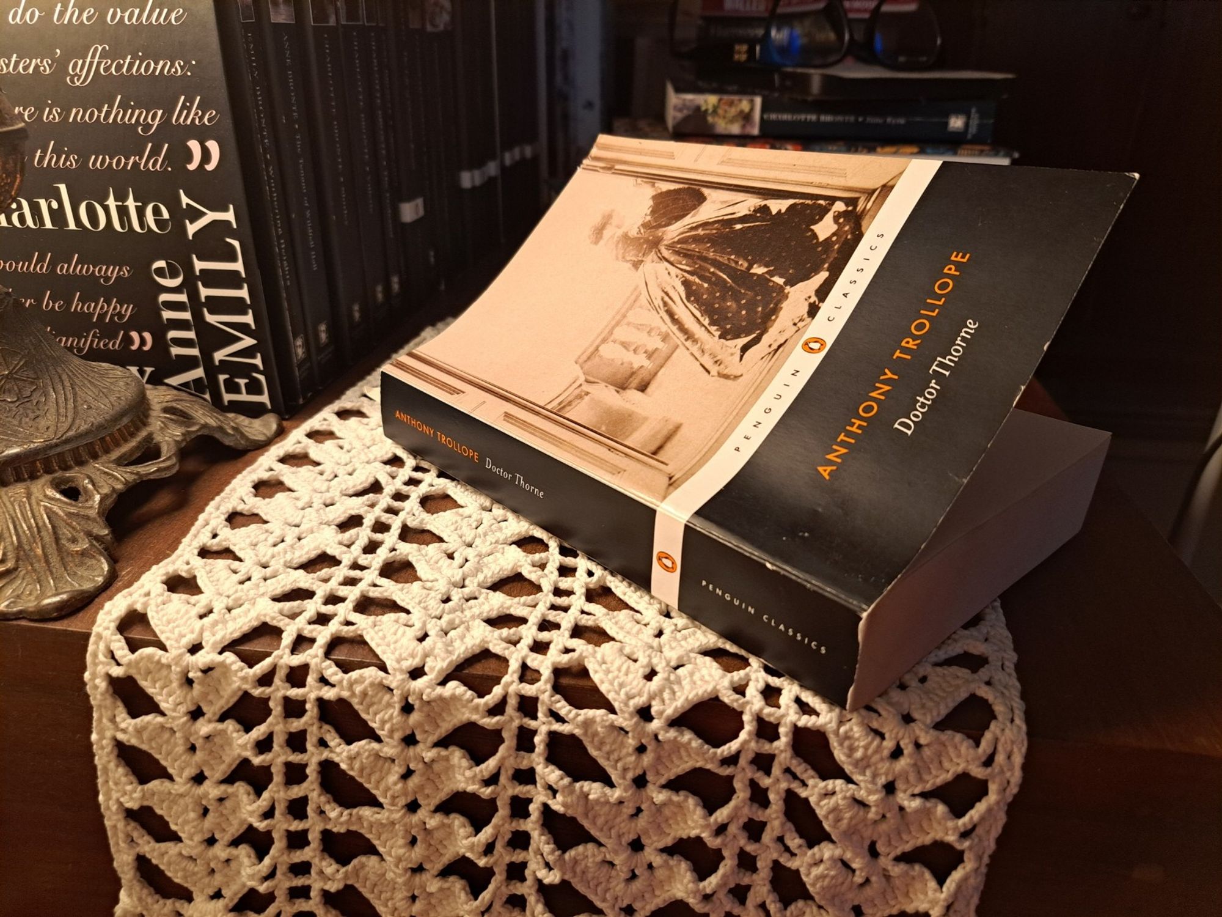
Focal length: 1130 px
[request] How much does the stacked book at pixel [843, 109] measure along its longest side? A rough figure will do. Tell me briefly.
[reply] About 7 inches, I think.
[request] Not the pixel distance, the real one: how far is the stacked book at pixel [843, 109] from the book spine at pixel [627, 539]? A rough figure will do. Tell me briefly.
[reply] Best guess: 14 inches.
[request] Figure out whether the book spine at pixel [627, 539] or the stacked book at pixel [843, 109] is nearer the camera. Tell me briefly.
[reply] The closer one is the book spine.
